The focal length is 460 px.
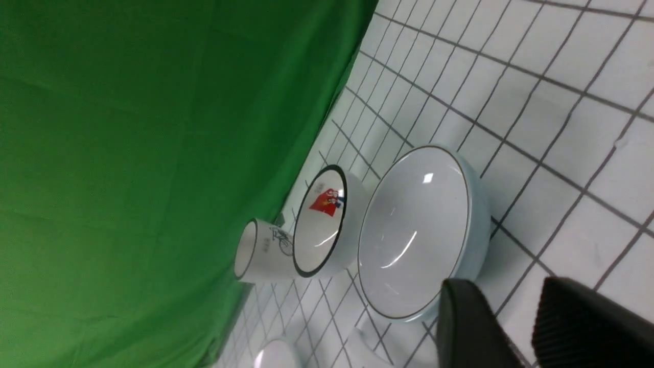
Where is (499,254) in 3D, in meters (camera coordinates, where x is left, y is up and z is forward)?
(-0.108, -0.041, 0.309)

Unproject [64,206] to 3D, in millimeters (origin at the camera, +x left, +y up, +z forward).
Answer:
(383, -19, 656)

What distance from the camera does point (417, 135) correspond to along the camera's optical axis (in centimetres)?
44.3

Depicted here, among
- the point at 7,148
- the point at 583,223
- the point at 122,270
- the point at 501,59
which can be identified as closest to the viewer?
the point at 583,223

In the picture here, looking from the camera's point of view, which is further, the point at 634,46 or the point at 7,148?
the point at 7,148

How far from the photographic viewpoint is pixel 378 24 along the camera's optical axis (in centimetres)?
60.1

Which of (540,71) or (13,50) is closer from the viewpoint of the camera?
(540,71)

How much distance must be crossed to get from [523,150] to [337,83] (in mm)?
371

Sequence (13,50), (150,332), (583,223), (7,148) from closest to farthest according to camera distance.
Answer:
(583,223) → (13,50) → (7,148) → (150,332)

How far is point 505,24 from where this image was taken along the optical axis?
377mm

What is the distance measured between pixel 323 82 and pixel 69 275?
19.01 inches

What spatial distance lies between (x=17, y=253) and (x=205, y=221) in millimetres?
270

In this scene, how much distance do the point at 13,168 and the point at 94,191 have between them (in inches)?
4.02

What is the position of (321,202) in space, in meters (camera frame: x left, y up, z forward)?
(0.017, -0.011, 0.505)

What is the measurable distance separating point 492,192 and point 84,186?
0.560m

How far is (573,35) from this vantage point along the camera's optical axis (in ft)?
1.015

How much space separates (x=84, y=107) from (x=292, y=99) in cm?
26.7

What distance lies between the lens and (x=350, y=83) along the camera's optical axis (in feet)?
2.076

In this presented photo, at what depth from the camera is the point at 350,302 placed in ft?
1.510

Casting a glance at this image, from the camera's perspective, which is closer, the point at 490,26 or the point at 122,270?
the point at 490,26

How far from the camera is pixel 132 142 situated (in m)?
0.631

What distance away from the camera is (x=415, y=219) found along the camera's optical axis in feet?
1.287

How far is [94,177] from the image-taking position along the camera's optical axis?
0.645 m
